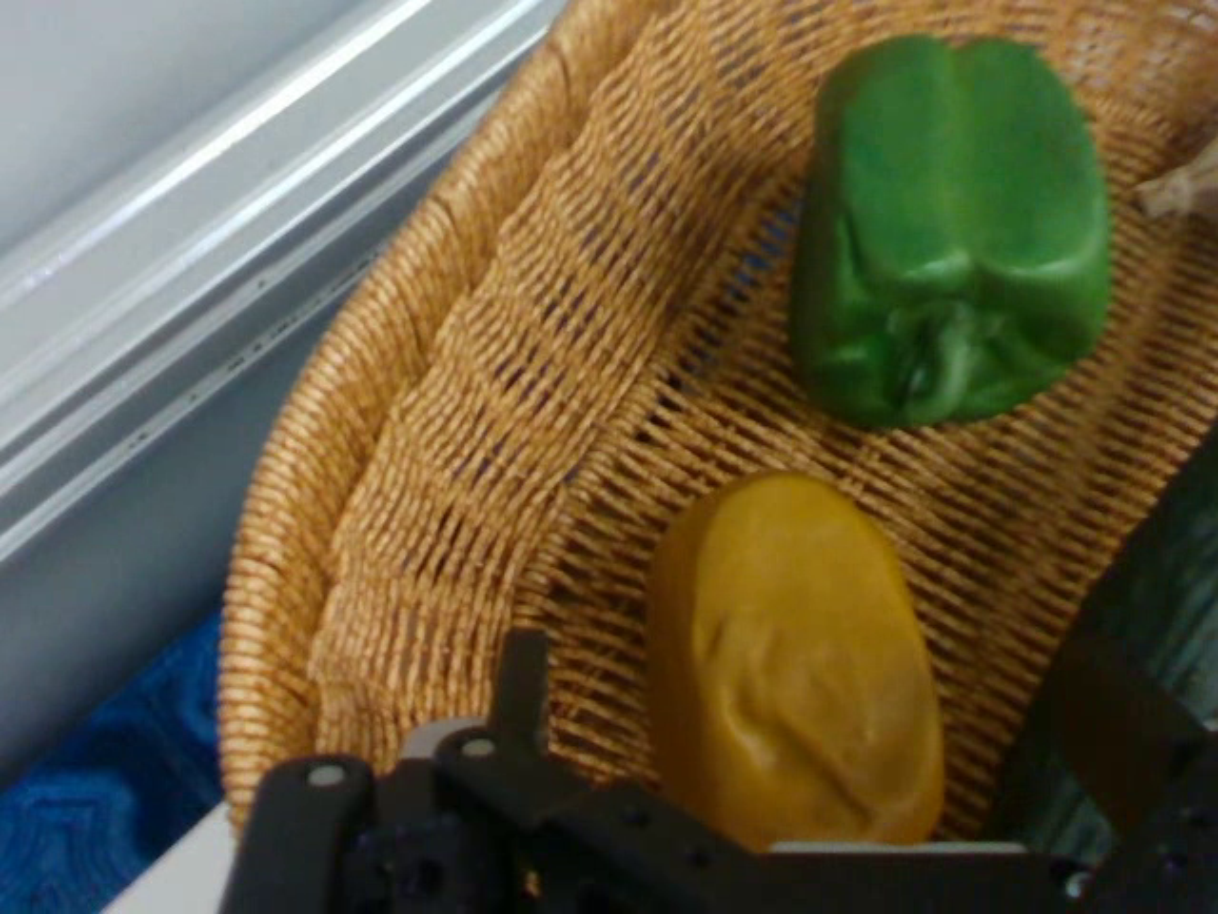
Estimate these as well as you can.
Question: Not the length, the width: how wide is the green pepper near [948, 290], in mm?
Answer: about 67 mm

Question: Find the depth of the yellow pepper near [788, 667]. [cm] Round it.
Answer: about 22 cm

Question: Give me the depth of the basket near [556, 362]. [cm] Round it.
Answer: about 29 cm

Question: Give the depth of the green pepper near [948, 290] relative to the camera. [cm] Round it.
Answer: about 25 cm

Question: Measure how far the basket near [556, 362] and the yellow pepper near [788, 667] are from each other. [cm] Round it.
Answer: about 11 cm

